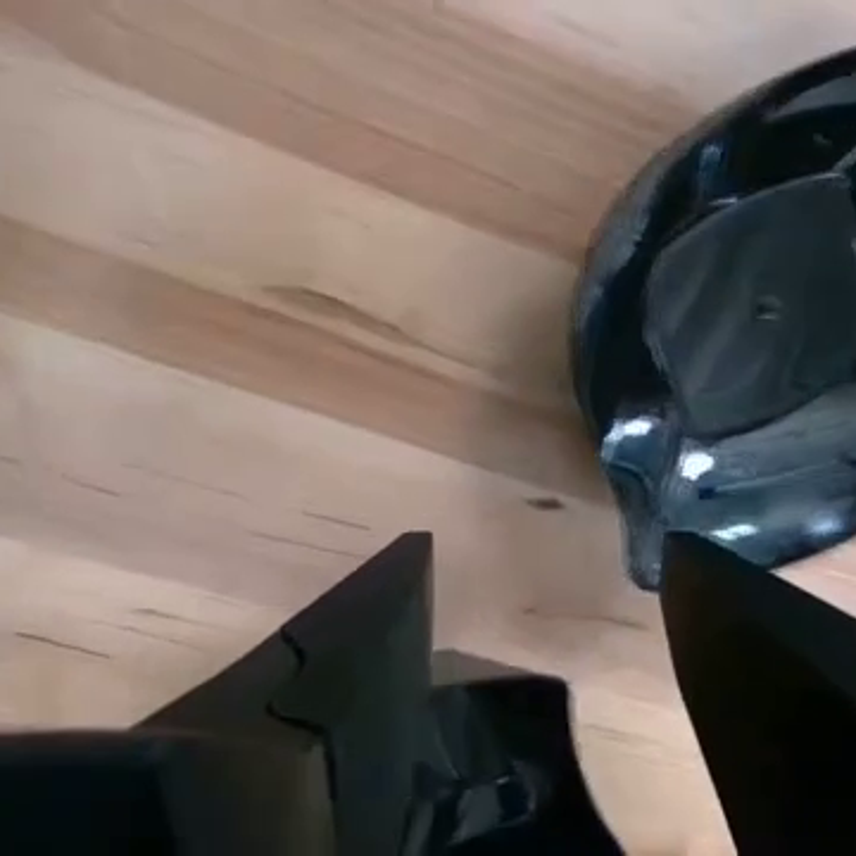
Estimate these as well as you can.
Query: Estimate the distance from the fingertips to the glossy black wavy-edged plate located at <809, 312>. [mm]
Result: 75
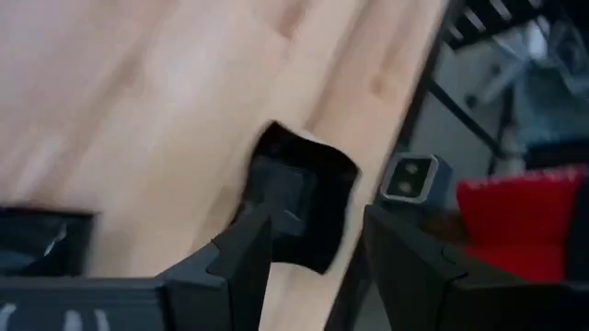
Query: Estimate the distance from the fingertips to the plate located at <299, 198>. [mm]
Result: 127
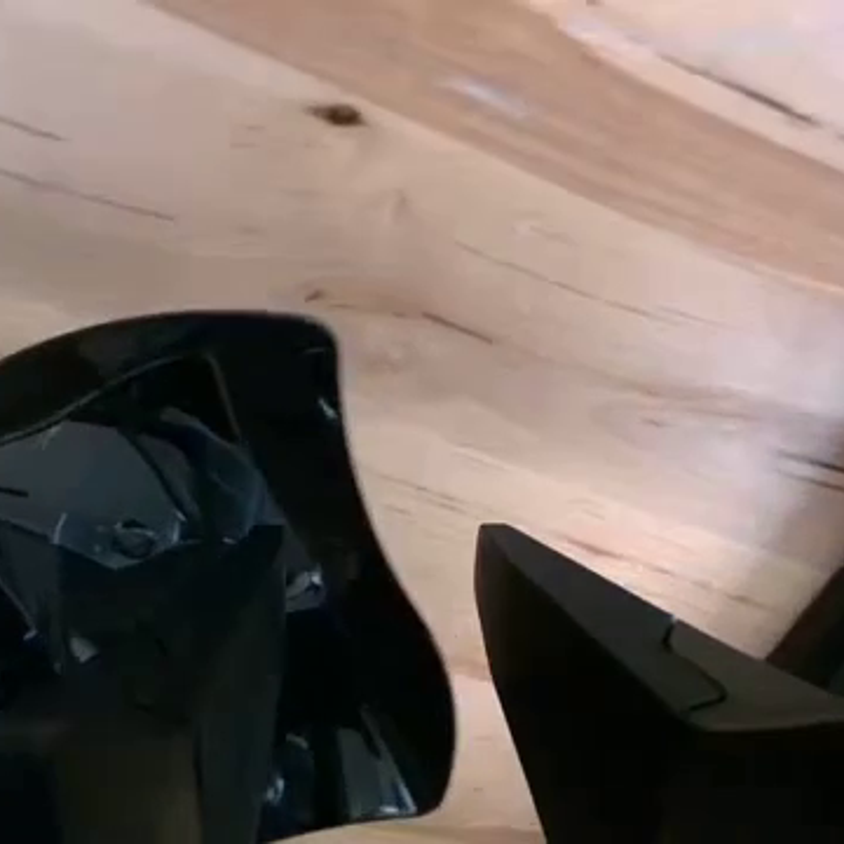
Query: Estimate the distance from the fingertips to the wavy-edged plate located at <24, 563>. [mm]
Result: 56
